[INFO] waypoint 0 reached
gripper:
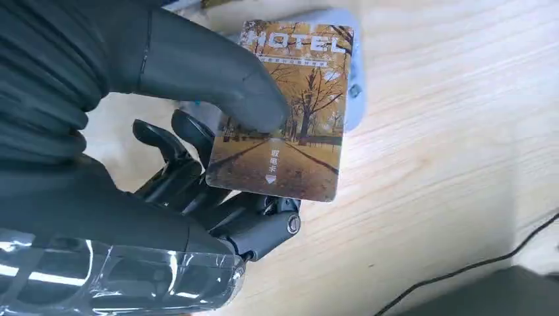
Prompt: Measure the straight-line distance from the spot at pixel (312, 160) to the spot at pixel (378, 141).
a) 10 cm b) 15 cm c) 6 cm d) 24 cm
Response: b) 15 cm

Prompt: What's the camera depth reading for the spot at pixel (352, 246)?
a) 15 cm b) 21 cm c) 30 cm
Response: c) 30 cm

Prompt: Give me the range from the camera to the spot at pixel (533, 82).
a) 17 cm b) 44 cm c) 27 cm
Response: c) 27 cm

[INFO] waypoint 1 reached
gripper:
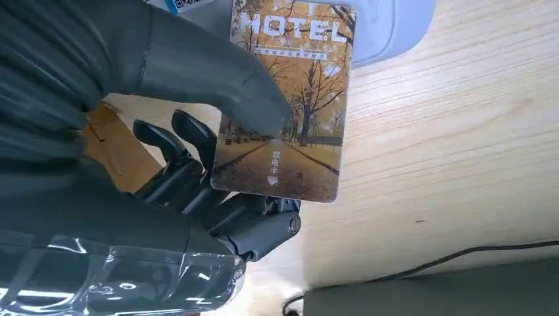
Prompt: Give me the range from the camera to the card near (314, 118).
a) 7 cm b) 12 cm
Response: b) 12 cm

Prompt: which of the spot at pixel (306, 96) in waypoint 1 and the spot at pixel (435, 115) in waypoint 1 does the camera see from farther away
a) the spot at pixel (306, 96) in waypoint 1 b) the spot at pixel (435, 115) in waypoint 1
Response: b) the spot at pixel (435, 115) in waypoint 1

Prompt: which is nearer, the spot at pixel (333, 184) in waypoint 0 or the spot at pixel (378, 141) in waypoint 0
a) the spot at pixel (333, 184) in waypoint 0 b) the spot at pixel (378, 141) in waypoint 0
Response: a) the spot at pixel (333, 184) in waypoint 0

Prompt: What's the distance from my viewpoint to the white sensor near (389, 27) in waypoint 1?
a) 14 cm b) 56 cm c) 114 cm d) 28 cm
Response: a) 14 cm

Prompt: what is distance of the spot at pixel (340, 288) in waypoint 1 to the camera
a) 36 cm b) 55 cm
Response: a) 36 cm

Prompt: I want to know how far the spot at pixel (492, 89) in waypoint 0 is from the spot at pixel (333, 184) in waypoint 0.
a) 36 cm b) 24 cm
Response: b) 24 cm

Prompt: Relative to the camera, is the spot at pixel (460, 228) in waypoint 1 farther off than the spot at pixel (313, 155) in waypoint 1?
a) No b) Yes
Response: b) Yes

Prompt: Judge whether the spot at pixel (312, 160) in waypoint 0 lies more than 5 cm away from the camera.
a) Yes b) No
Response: a) Yes

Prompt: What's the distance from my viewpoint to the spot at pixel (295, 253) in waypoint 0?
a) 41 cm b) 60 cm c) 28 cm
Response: c) 28 cm

